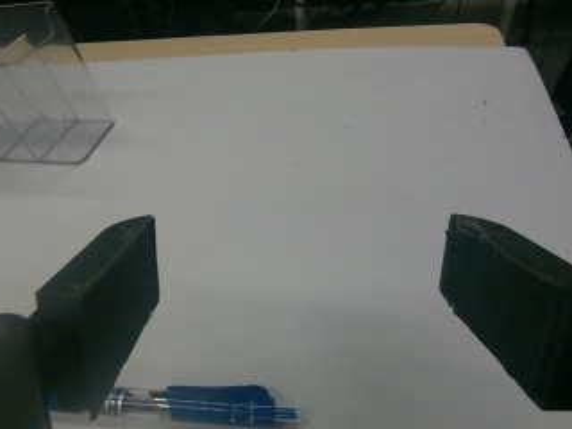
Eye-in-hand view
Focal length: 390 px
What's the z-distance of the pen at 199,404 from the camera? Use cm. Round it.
16 cm
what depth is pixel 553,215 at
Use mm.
215 mm
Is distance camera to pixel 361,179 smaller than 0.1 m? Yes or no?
no
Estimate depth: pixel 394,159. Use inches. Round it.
10 in
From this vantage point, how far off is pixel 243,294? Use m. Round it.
0.20 m
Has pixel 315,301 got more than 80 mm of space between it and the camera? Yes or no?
yes
